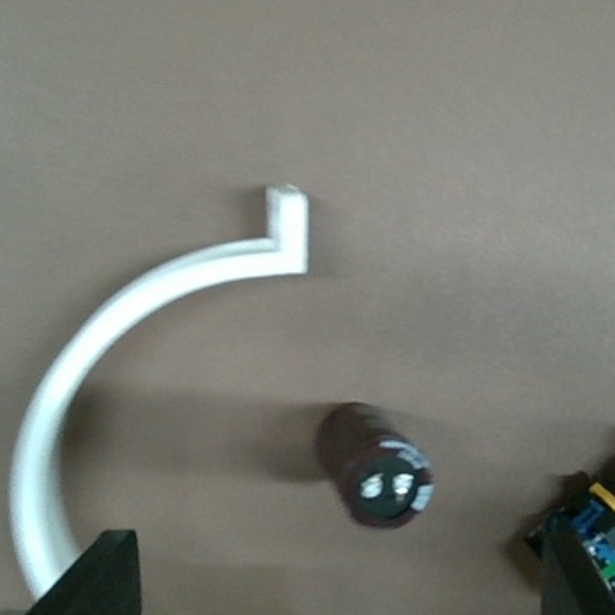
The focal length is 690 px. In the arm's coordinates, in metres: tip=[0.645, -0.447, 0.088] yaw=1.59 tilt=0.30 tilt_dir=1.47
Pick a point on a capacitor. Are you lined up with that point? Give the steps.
Capacitor: pixel (379, 465)
Spot straight below the gripper: (285, 457)
Error right in the picture ≈ 0.022 m
Error up in the picture ≈ 0.011 m
Picture right, in the arm's axes = (cos(yaw), sin(yaw)) = (cos(1.59), sin(1.59)) = (-0.019, 1.000)
Picture up, in the arm's axes = (-sin(yaw), cos(yaw)) = (-1.000, -0.019)
Move = error right × picture right + error up × picture up = 0.022 × (-0.019, 1.000) + 0.011 × (-1.000, -0.019) = (-0.011, 0.022) m
New position = tip + move = (0.645, -0.447) + (-0.011, 0.022) = (0.634, -0.425) m
Length of the move = √((-0.011)² + 0.022²) = 0.025 m
Lined up (within 0.02 m)? 0.025 ≥ 0.02, so no
